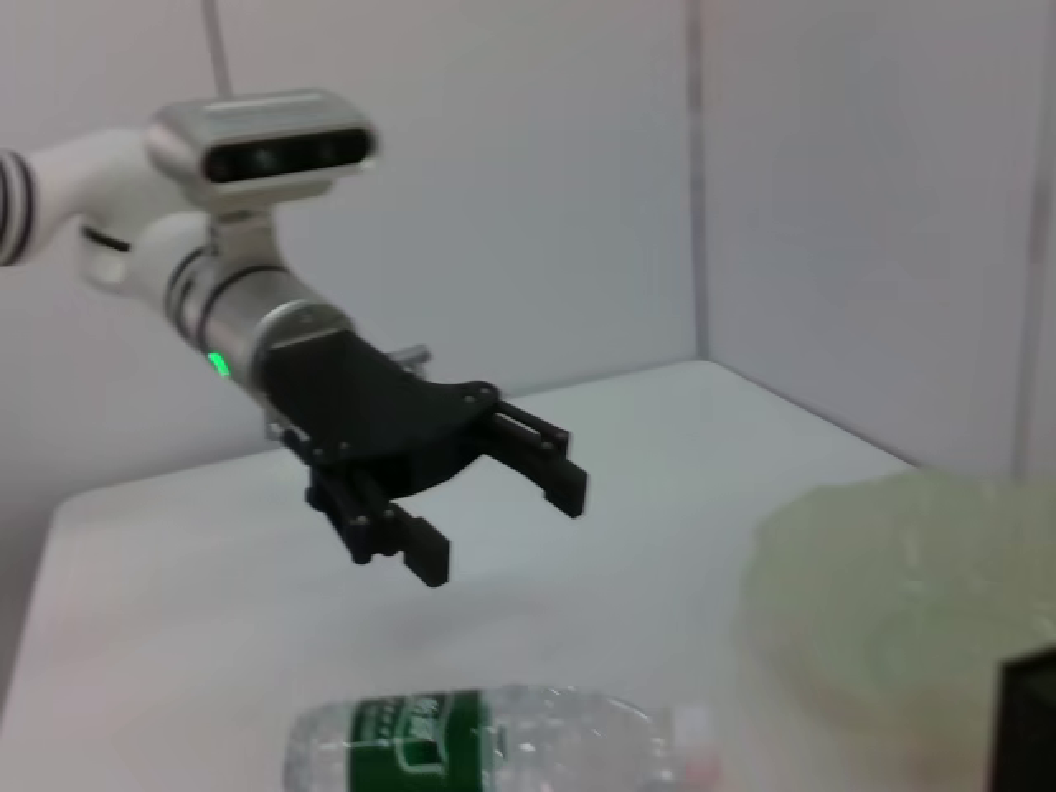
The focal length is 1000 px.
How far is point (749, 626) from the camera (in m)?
0.553
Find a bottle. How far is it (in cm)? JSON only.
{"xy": [479, 743], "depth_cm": 40.3}
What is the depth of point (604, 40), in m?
0.869
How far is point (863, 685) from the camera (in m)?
0.491
